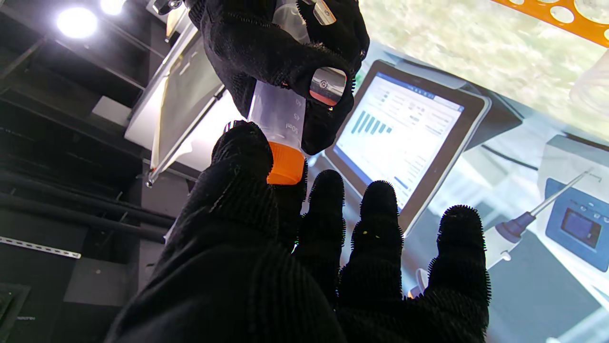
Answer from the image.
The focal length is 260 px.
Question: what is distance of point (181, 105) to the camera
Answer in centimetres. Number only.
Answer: 166

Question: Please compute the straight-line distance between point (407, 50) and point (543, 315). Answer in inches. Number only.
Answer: 23

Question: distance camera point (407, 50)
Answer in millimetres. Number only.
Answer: 631

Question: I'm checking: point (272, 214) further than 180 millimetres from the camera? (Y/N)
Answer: N

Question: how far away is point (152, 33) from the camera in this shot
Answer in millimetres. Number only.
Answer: 4478

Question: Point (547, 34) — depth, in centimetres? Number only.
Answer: 28

